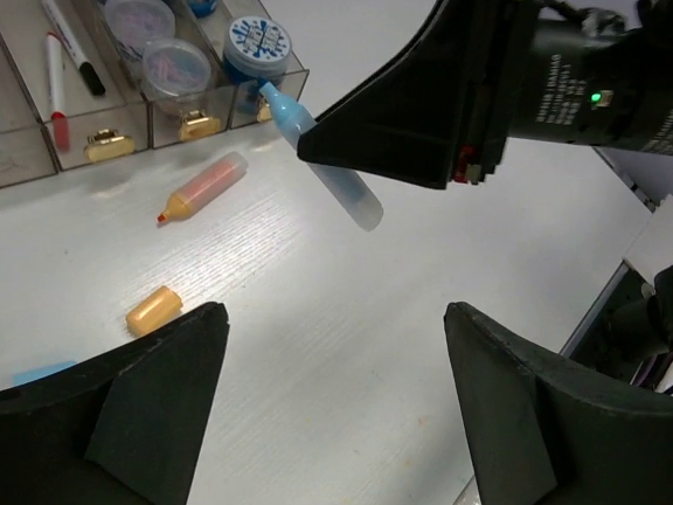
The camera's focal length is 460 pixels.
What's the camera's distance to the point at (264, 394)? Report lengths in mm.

About 378 mm.

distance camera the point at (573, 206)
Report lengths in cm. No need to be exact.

About 60 cm.

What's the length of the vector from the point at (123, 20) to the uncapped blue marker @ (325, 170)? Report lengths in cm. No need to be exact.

About 30 cm.

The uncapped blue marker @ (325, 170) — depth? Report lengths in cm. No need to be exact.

About 26 cm.

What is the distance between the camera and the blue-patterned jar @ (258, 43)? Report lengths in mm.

About 436 mm.

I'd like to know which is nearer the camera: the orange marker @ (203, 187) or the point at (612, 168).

The orange marker @ (203, 187).

